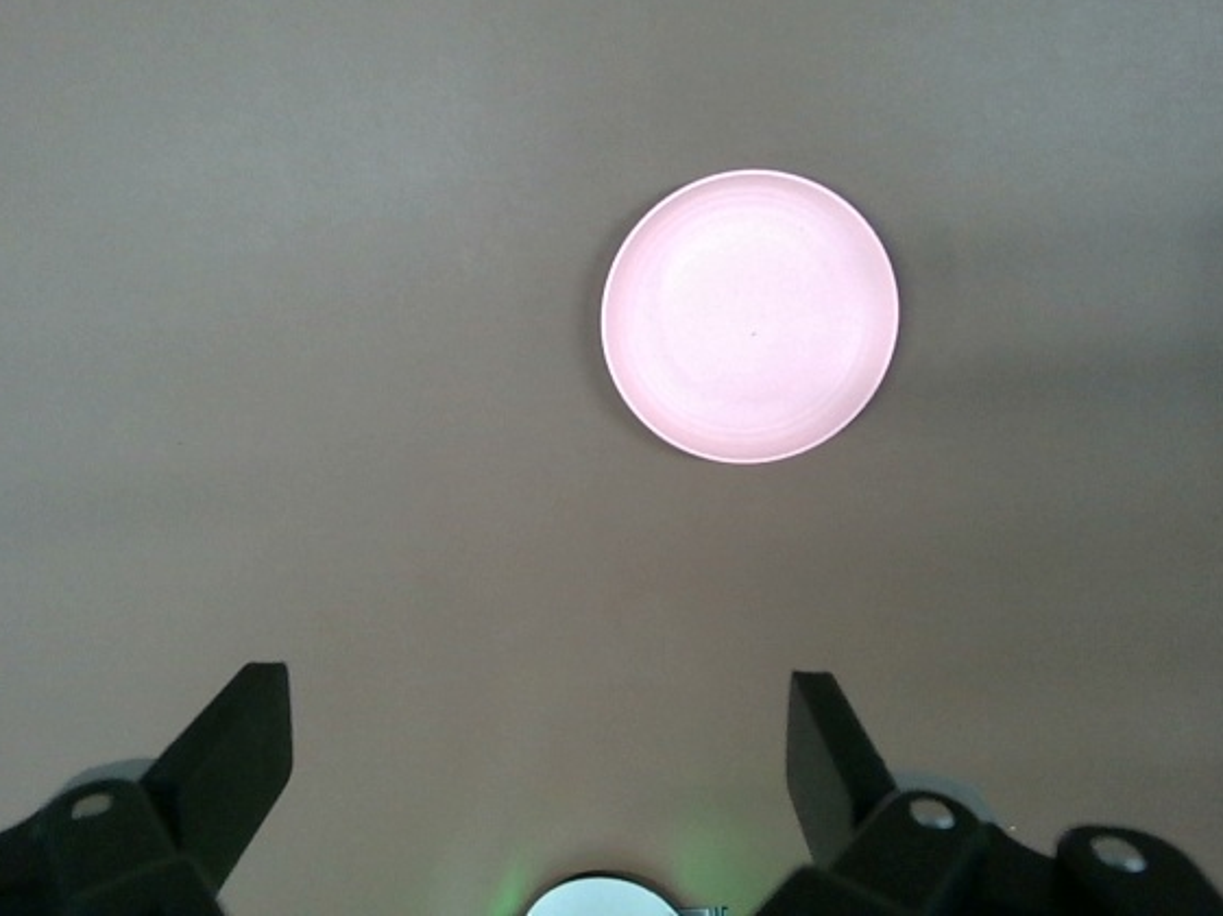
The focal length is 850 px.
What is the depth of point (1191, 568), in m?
0.615
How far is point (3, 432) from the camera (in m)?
0.645
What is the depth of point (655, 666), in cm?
66.1
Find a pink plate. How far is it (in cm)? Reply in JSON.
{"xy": [748, 306], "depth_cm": 58.6}
